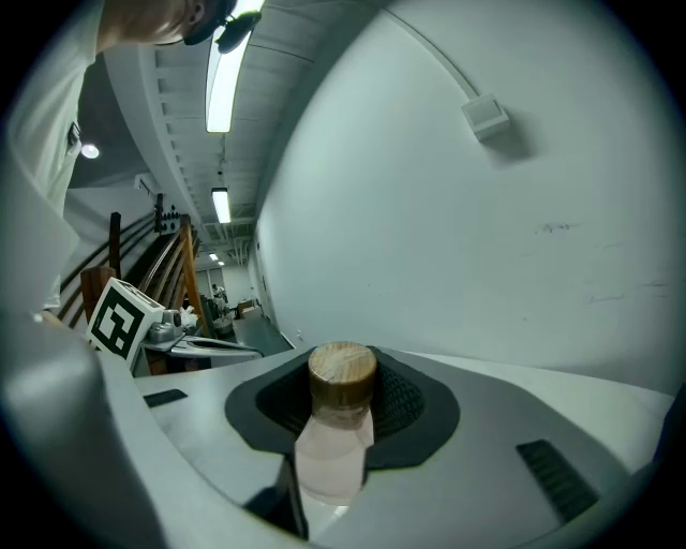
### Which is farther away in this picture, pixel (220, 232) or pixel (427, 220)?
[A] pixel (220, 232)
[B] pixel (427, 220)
A

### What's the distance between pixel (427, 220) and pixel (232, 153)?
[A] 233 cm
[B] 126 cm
A

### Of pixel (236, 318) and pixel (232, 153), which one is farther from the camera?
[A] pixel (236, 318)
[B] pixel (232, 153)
A

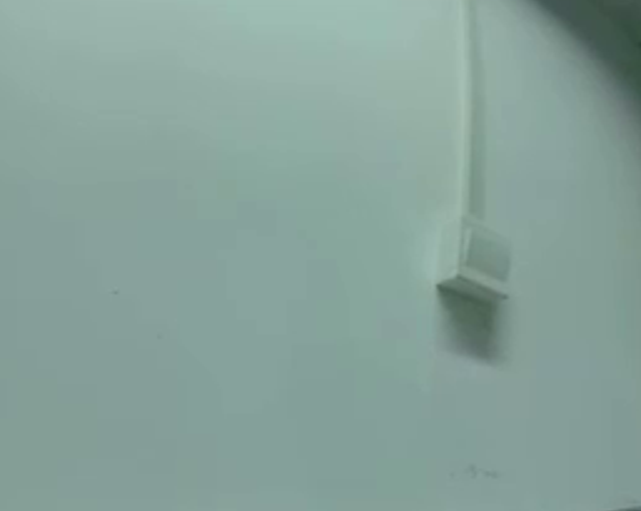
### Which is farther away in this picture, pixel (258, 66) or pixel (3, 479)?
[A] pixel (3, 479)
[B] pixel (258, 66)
B

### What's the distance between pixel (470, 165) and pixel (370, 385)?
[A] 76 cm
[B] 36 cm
B

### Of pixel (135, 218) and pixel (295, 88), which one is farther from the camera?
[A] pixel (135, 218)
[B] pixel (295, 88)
B

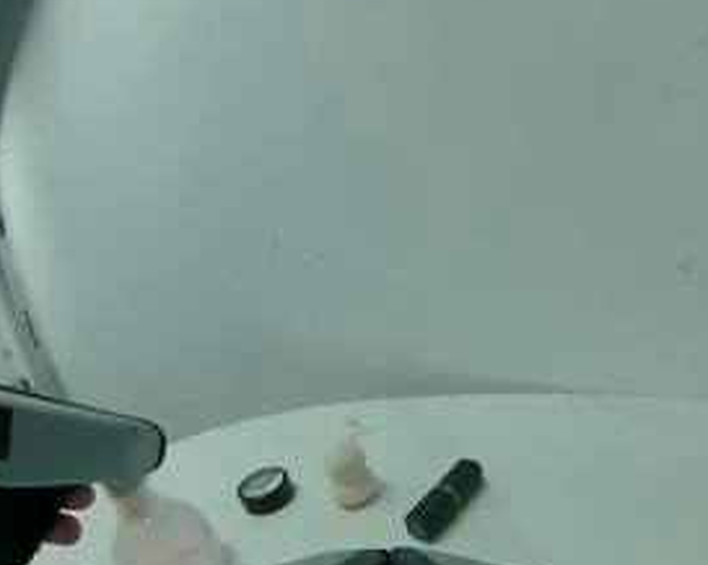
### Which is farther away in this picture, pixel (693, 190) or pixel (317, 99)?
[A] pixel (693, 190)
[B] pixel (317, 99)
B

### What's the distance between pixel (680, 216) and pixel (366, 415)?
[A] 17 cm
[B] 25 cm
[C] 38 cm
C

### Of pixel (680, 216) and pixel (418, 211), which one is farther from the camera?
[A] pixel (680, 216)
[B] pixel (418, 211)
B

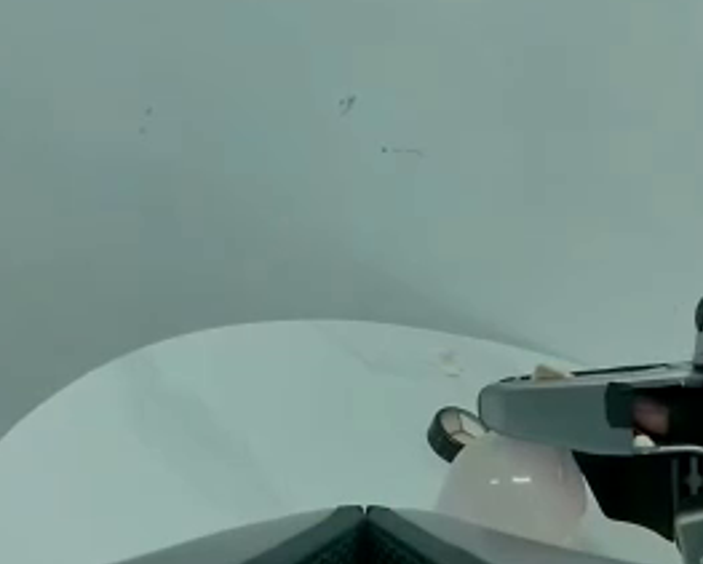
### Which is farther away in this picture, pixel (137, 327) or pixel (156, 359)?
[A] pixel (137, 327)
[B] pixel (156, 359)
A

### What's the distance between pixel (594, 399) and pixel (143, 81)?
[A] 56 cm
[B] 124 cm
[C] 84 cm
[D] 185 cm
A

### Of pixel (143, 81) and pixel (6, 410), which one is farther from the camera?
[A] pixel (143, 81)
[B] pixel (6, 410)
B

